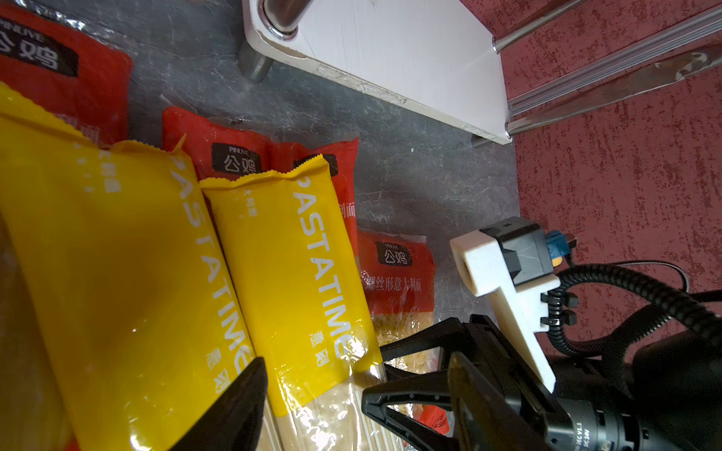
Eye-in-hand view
> Is 'go left' good advice for getting the gripper to the red spaghetti pack seen at <71, 74>, judging by the camera view?
[A] yes
[B] no
A
> Which is horizontally closer to the image's left edge, the red spaghetti pack seen at <71, 74> or the glossy yellow spaghetti pack seen at <279, 220>?
[A] the red spaghetti pack
[B] the glossy yellow spaghetti pack
A
